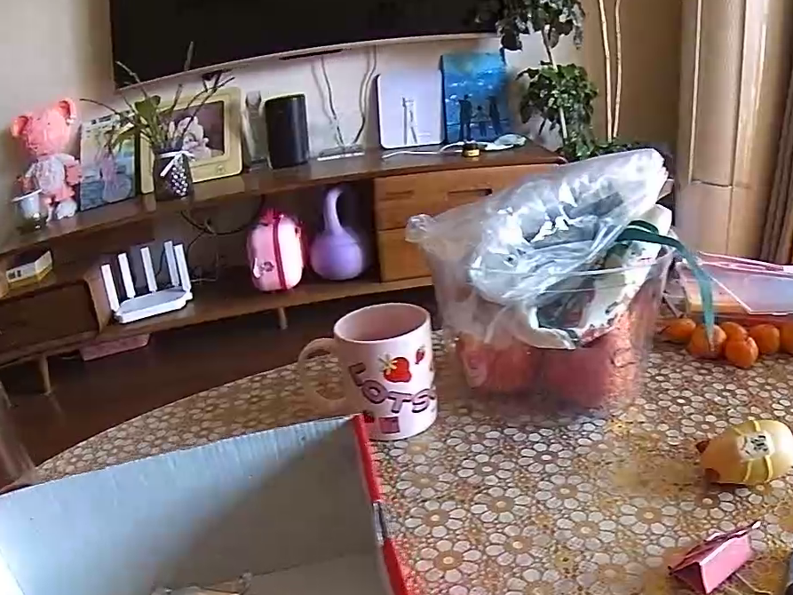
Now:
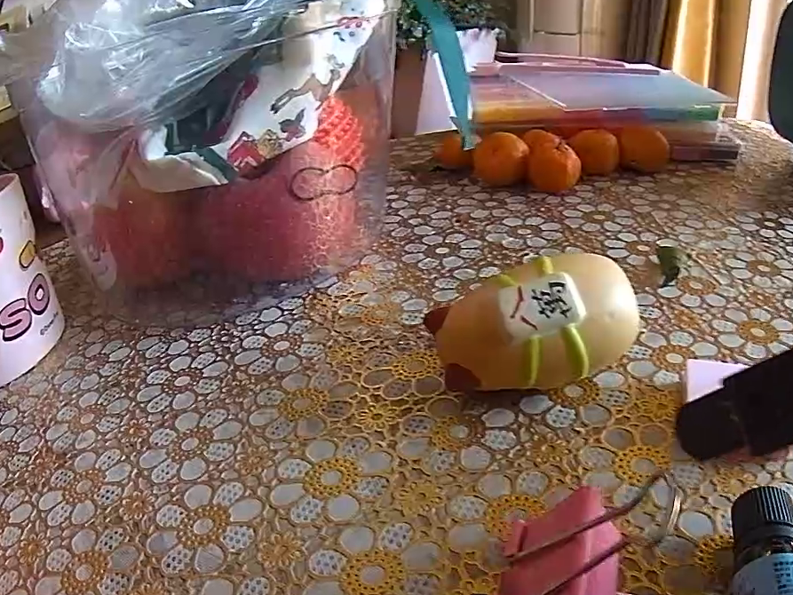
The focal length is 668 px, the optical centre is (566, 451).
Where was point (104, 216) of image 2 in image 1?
[486, 349]
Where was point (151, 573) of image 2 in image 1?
[563, 548]
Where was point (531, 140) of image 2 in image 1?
[728, 330]
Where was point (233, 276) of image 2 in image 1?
[564, 401]
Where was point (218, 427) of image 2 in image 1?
[579, 485]
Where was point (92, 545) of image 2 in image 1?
[520, 534]
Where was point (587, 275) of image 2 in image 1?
[775, 432]
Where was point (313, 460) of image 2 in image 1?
[638, 506]
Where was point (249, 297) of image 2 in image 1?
[572, 414]
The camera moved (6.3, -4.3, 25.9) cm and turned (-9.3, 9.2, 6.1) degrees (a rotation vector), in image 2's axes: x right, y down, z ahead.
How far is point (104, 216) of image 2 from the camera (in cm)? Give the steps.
Match in image 1: (486, 349)
Lens distortion: too large to triangulate
Estimated depth ≈ 25.4 cm
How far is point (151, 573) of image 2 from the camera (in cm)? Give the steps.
Match in image 1: (563, 548)
Lens distortion: too large to triangulate
Estimated depth ≈ 18.3 cm
